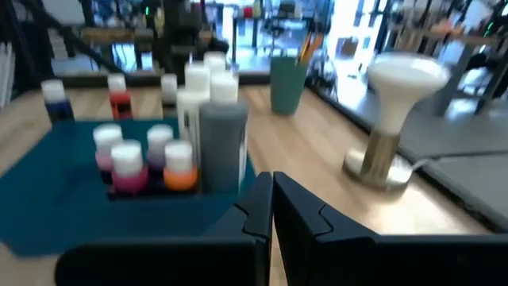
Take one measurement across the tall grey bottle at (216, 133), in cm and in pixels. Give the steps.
True size: about 4.5 cm
Edge pixels: (200, 133), (246, 133)
Apparent size = 246 - 200 = 46 px
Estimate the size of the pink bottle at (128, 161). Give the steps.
True size: about 5.2 cm
Edge pixels: (128, 140), (130, 194)
Apparent size = sqrt((130 - 128)^2 + (194 - 140)^2) = 54 px
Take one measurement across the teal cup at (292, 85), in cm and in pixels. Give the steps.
True size: about 7.2 cm
Edge pixels: (270, 84), (304, 87)
Apparent size = sqrt((304 - 270)^2 + (87 - 84)^2) = 34 px
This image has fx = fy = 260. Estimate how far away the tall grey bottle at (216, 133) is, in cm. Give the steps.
Depth = focal length * true size / apparent size = 260 * 4.5 / 46 = 25.4 cm
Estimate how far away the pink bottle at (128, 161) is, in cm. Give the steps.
Depth = focal length * true size / apparent size = 260 * 5.2 / 54 = 25.0 cm
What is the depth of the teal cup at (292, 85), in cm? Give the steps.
Depth = focal length * true size / apparent size = 260 * 7.2 / 34 = 55.1 cm
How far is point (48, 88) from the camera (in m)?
0.387
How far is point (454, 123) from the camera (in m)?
3.061
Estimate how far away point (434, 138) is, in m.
2.661
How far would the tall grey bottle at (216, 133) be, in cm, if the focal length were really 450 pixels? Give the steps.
Depth = focal length * true size / apparent size = 450 * 4.5 / 46 = 44.0 cm
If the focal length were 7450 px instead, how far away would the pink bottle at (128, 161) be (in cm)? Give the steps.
Depth = focal length * true size / apparent size = 7450 * 5.2 / 54 = 717.4 cm
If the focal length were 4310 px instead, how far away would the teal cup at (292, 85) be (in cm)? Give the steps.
Depth = focal length * true size / apparent size = 4310 * 7.2 / 34 = 912.7 cm
